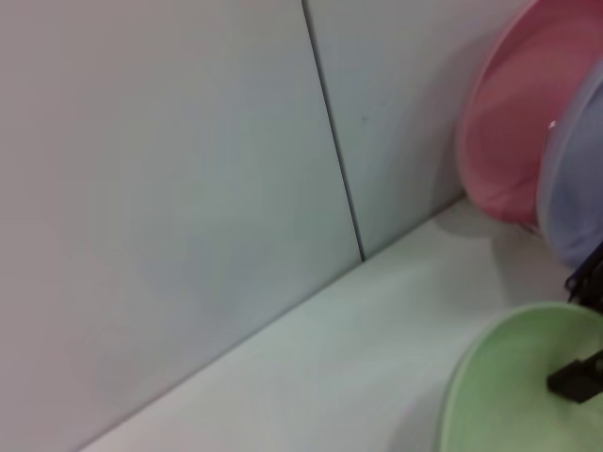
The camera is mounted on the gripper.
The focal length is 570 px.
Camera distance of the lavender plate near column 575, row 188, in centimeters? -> 40 cm.
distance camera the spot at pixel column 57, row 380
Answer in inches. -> 16 in.
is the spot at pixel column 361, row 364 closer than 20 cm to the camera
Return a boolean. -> False
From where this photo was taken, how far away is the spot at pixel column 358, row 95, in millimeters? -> 427 mm.
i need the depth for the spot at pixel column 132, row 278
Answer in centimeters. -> 40 cm.
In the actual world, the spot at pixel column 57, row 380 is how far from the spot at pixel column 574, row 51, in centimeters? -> 47 cm.
